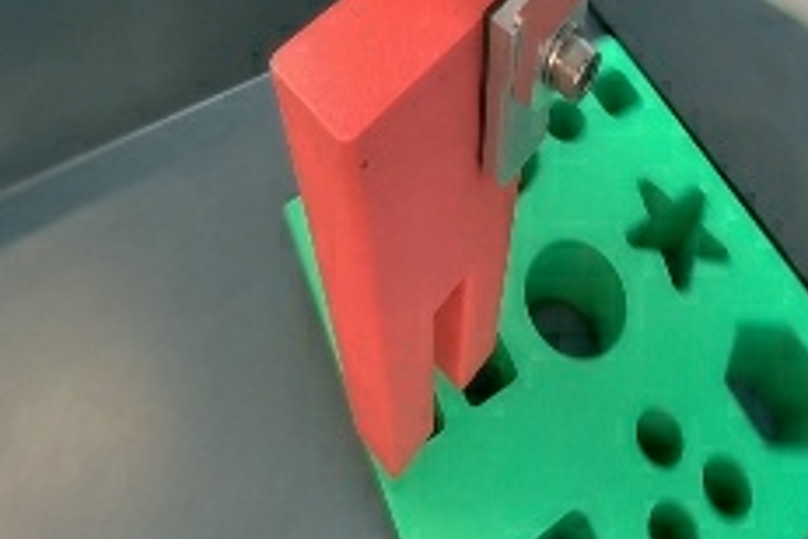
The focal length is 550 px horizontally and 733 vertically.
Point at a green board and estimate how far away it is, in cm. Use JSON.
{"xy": [662, 414], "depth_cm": 26.1}
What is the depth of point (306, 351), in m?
0.318
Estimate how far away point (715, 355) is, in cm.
27.2
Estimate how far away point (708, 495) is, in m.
0.266
